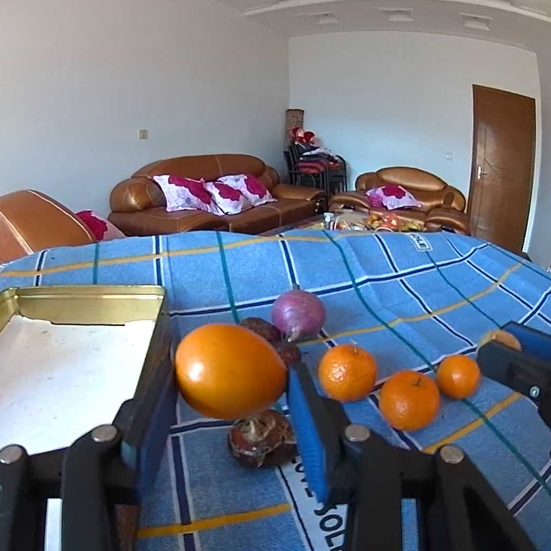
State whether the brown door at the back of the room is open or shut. The brown door is shut.
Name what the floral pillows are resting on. The brown leather sofas
Tell me how wide the purple fruit located at (298, 313) is. I need it in mm. Just the number. 51
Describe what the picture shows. A gripper holds a smooth orange fruit over a blue plaid cloth with small oranges, a purple onion-like item and a gold-rimmed tin, in a living room with brown leather sofas.
